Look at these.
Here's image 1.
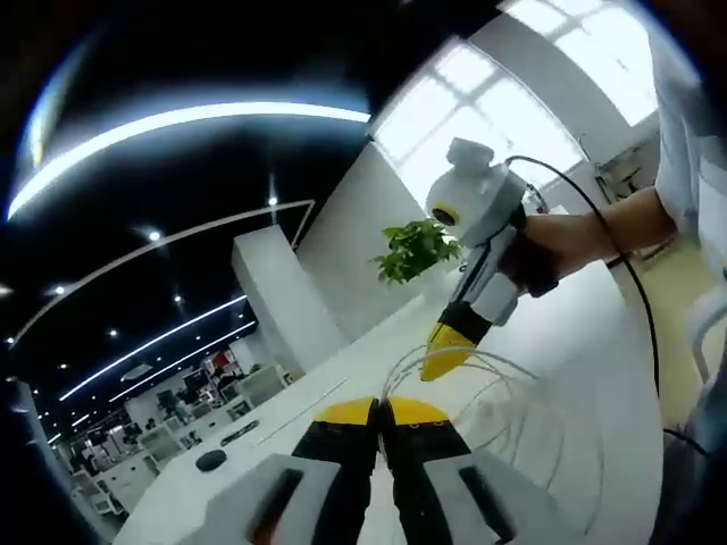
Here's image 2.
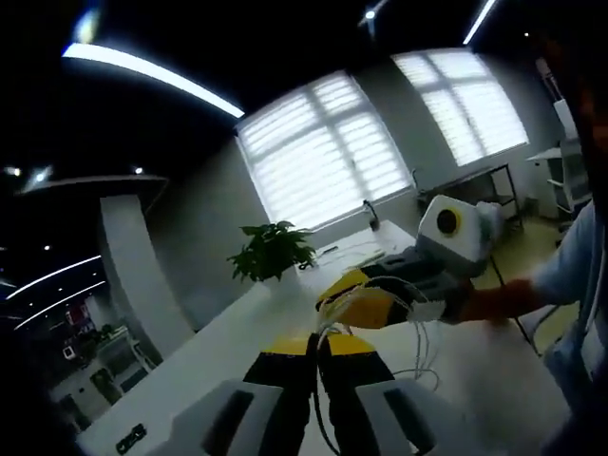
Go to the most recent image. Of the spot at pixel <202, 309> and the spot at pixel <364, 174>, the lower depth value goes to the spot at pixel <364, 174>.
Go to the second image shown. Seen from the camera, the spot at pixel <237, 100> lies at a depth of 1.96 m.
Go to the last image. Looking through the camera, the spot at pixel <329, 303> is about 0.13 m away.
